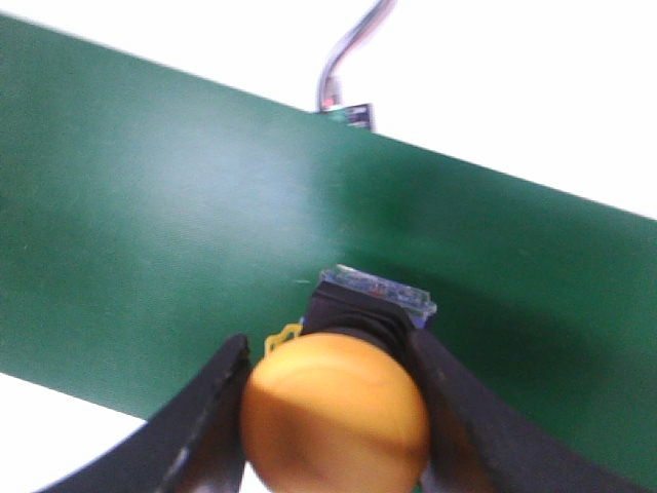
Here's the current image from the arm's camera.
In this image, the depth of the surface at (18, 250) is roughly 218 mm.
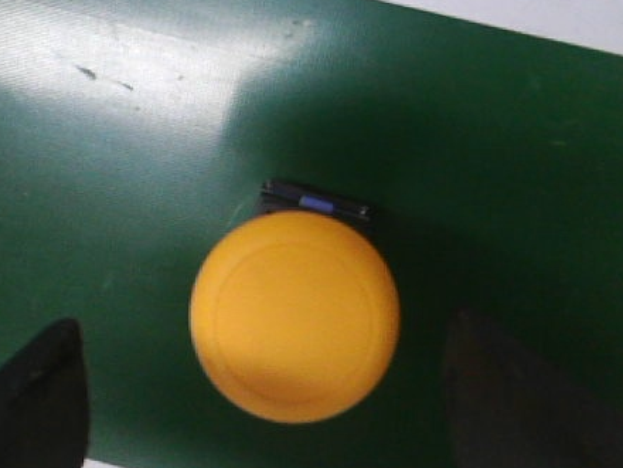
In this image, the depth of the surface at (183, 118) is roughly 194 mm.
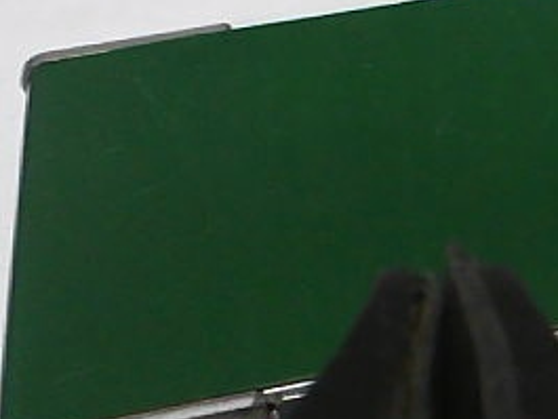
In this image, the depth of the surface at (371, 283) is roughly 328 mm.
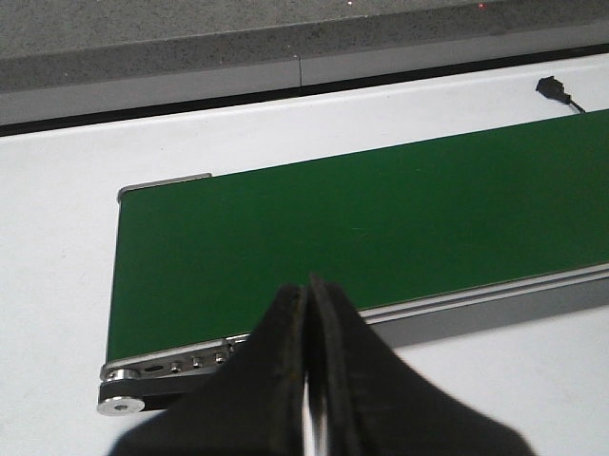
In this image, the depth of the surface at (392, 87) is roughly 580 mm.
